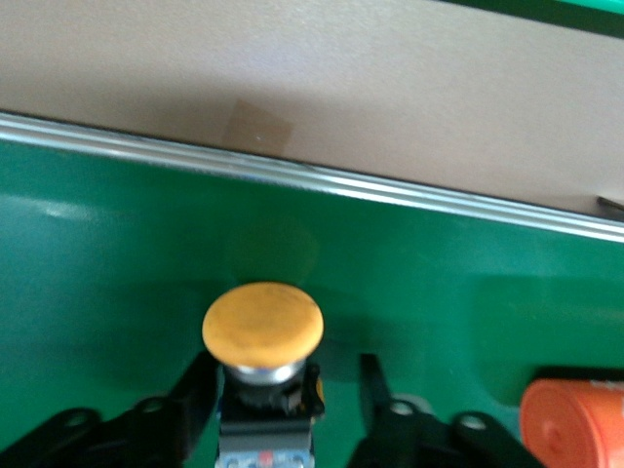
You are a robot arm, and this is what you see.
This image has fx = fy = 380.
1. Which is further into the scene, the spot at pixel (259, 80) or the spot at pixel (606, 262)?
The spot at pixel (259, 80).
2. Camera-wise, the spot at pixel (512, 224) or the spot at pixel (356, 398), which is closer?
The spot at pixel (512, 224).
3. distance camera the spot at pixel (160, 281)
Approx. 13.6 cm.
4. Estimate the distance between the camera and the spot at pixel (17, 353).
Approx. 14.4 cm.
